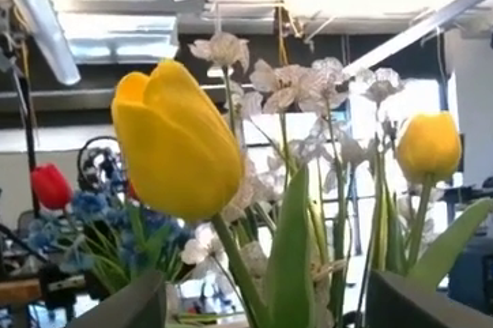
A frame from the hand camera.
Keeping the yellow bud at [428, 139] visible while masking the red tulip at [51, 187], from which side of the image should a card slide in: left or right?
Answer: left
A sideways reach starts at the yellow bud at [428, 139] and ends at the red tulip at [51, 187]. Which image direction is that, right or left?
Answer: left
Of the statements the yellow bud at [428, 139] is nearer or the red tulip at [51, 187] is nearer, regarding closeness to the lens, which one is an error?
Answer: the red tulip is nearer
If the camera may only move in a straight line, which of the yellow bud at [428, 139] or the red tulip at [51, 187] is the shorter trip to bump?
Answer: the yellow bud
